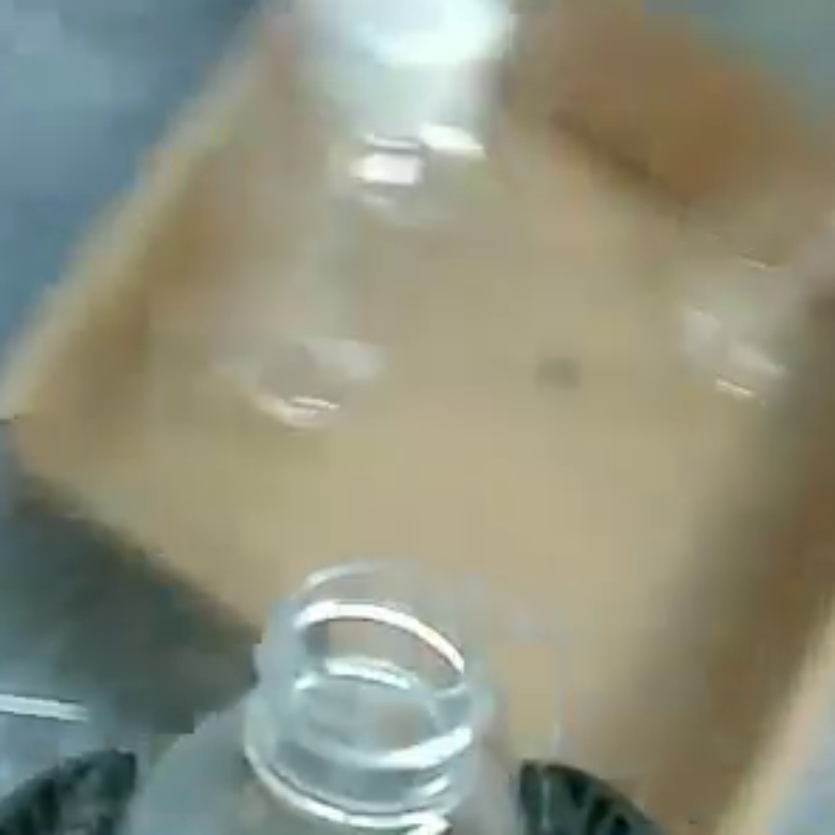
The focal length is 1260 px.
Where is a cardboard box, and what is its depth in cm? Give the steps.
Position in the image: (701, 541)
Edges: (412, 562), (728, 63)
Apparent size = √((728 − 412)² + (562 − 63)²) = 591 px
Physical size ≈ 12.1 cm
Distance = focal length × physical size ÷ apparent size = 1260 × 12.1 ÷ 591 = 25.8 cm
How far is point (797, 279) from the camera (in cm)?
27.9
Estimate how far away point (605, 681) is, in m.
0.266
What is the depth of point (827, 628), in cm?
23.5
